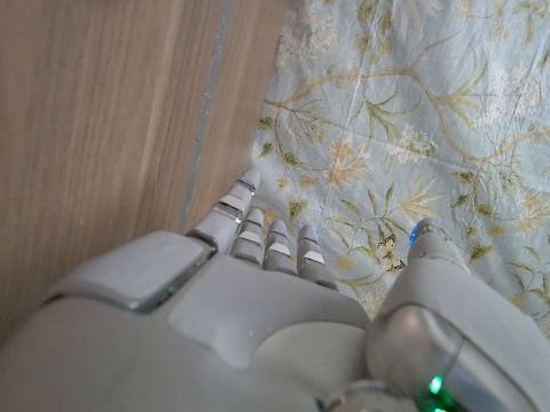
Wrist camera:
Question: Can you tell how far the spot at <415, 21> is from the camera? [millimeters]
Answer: 452 mm

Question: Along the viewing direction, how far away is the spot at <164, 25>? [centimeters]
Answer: 19 cm

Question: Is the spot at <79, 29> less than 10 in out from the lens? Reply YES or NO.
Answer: YES

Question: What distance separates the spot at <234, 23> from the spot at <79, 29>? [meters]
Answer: 0.20 m

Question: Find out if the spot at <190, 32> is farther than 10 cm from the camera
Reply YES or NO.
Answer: YES

